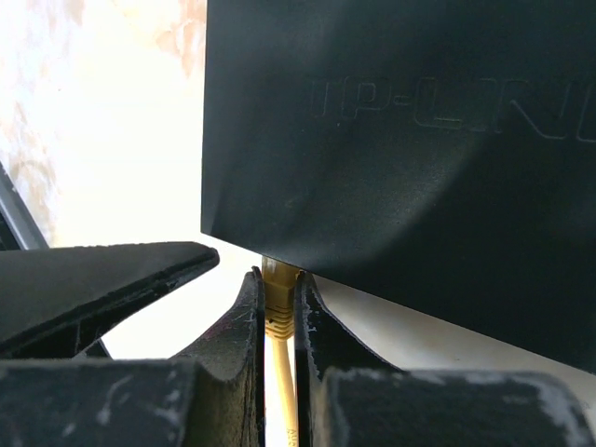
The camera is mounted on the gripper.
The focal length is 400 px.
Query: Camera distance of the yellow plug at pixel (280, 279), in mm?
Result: 131 mm
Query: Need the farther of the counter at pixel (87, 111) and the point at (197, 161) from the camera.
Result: The counter at pixel (87, 111)
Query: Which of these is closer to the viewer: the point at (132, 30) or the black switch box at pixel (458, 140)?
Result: The black switch box at pixel (458, 140)
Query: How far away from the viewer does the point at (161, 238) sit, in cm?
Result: 20.7 cm
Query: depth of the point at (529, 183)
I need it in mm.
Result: 82 mm
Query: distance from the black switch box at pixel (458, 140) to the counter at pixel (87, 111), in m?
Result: 0.222 m
